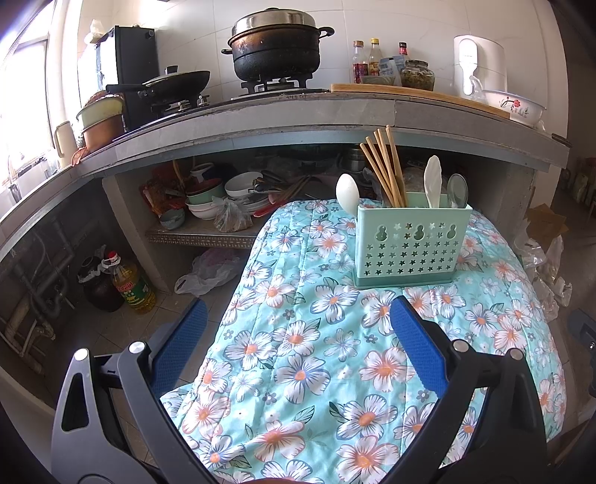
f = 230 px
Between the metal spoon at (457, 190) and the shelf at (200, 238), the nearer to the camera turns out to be the metal spoon.
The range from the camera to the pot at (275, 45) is 0.453 meters.
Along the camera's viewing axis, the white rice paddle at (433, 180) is 0.304 meters out.
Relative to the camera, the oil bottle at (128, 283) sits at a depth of 0.817 meters.
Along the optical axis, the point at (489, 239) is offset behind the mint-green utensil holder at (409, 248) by 0.082 meters.
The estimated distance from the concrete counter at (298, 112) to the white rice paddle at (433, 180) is 0.289 meters.
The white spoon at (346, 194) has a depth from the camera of 0.321 meters.
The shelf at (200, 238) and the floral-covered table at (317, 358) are 0.668 meters apart.
